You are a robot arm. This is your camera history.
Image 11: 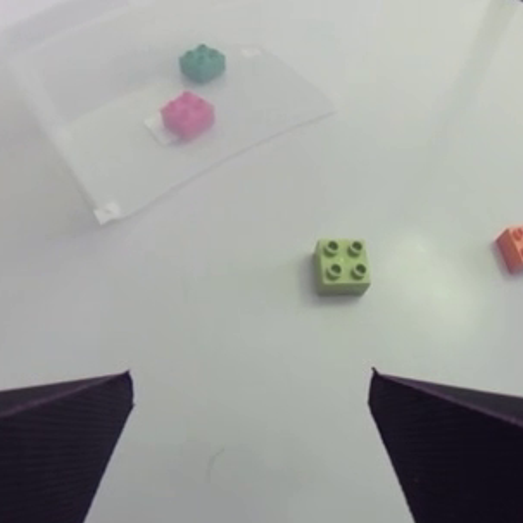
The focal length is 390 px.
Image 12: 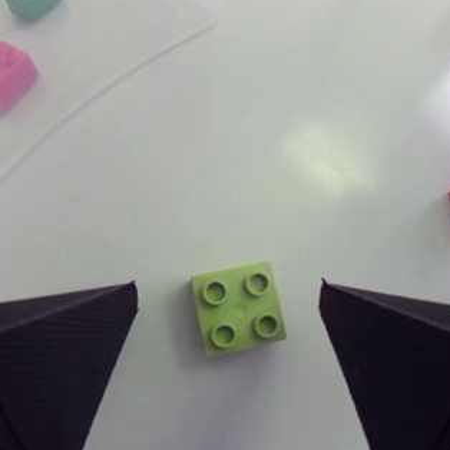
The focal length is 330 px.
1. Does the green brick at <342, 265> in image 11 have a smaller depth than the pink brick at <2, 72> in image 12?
nope
